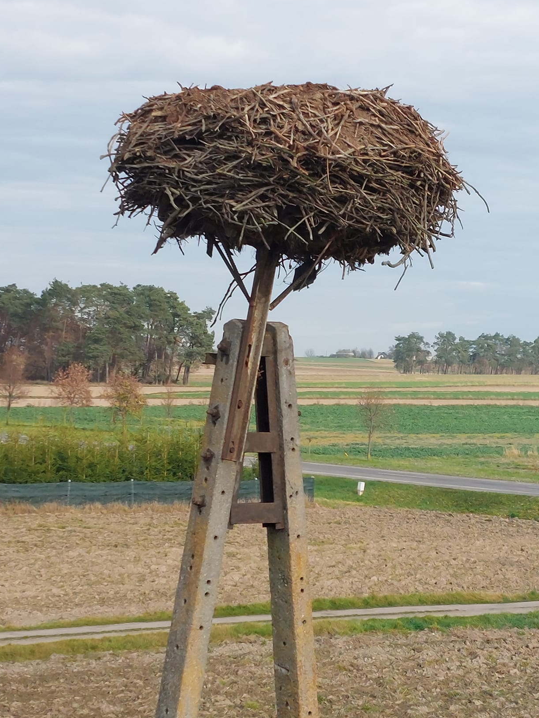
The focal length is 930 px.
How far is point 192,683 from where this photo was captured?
13.1 feet

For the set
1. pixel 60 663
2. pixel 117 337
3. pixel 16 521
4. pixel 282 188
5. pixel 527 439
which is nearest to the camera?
pixel 282 188

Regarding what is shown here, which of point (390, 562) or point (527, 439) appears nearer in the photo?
point (390, 562)

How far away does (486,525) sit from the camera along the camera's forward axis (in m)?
23.4

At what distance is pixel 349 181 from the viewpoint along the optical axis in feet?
12.3

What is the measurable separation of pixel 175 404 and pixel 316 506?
114ft

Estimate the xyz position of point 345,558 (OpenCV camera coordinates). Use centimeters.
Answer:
(142, 372, 1743)

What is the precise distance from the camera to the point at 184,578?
161 inches

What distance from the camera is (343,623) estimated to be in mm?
12051

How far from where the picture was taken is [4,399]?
46.7 meters

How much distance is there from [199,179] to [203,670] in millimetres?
2110

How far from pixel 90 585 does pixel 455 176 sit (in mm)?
11889

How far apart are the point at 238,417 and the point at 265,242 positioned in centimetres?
81

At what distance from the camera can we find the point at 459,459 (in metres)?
44.2

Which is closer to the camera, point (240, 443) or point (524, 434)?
point (240, 443)

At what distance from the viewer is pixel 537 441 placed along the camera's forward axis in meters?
55.0

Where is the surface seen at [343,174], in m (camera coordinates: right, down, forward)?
(0.30, -0.74, 3.75)

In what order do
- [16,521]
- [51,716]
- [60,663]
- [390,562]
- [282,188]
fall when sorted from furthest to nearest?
1. [16,521]
2. [390,562]
3. [60,663]
4. [51,716]
5. [282,188]

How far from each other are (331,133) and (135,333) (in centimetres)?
4400

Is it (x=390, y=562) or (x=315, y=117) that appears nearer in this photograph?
(x=315, y=117)

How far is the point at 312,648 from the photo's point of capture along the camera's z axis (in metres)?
4.33

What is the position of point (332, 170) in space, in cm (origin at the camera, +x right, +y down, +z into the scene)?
(25, -76, 373)

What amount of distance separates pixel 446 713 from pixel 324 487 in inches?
873
